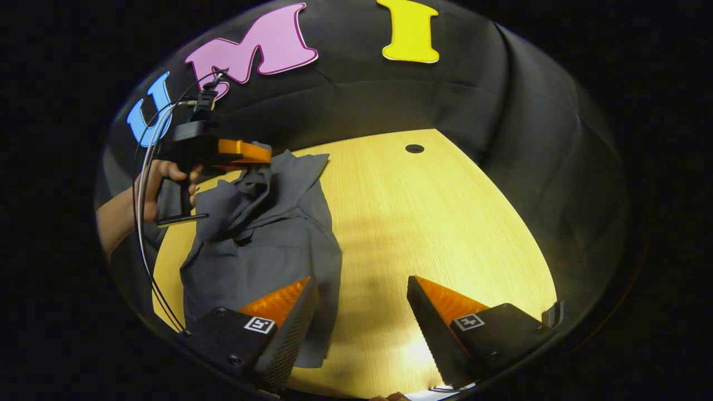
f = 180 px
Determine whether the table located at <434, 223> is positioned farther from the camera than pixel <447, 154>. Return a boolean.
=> false
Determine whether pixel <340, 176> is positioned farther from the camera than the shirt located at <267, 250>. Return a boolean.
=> true
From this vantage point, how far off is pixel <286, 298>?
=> 10.2 centimetres
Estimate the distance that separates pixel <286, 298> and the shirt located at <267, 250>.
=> 19.4 centimetres
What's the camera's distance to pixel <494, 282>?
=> 18.8 centimetres
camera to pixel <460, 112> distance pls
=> 45.2 centimetres
